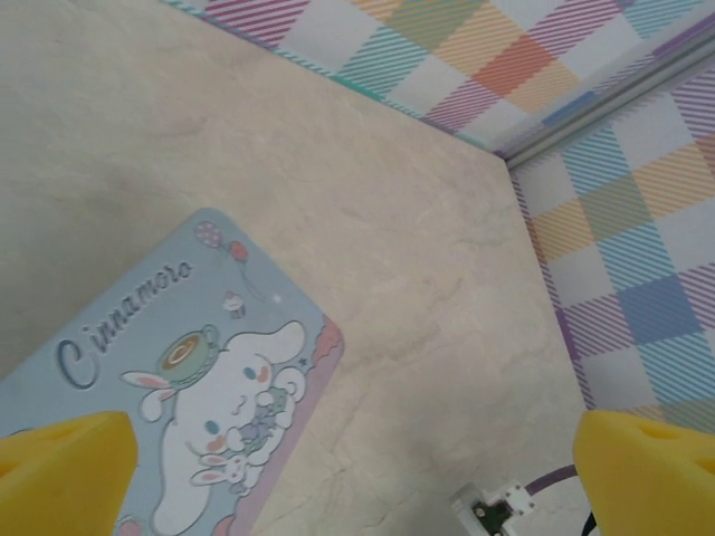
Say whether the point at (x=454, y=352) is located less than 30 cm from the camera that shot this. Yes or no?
No
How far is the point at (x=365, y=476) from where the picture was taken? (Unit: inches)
14.0 in from the camera.
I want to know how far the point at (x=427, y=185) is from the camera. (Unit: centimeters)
Its depth is about 58.6 cm.
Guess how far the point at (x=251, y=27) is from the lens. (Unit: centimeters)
The camera is 46.5 cm from the point at (x=251, y=27).
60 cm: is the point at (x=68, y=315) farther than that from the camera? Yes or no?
No
